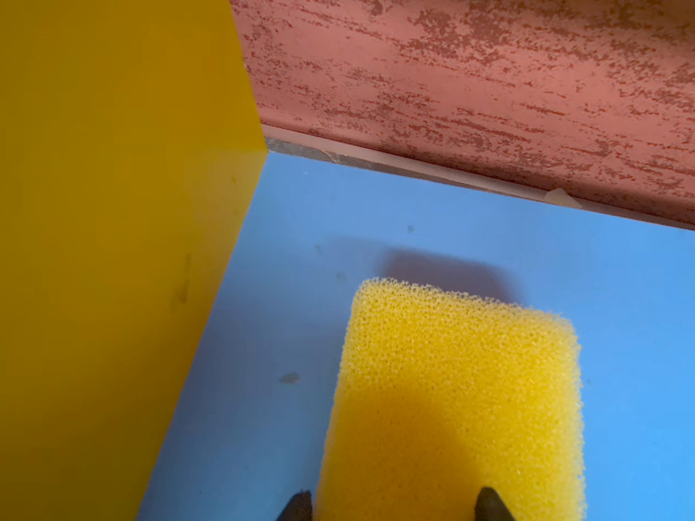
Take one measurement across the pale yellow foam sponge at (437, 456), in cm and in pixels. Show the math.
True size ≈ 6.9 cm
Edges: (324, 456), (581, 456)
Size in the image = 581 - 324 = 257 px
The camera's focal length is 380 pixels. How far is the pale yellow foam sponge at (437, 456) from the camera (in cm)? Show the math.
Distance = focal length * true size / size in the image = 380 * 6.9 / 257 = 10.2 cm
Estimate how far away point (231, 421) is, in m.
0.120
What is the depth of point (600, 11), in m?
0.245
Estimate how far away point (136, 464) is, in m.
0.105
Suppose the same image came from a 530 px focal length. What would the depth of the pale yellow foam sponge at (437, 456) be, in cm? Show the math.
Distance = focal length * true size / size in the image = 530 * 6.9 / 257 = 14.2 cm
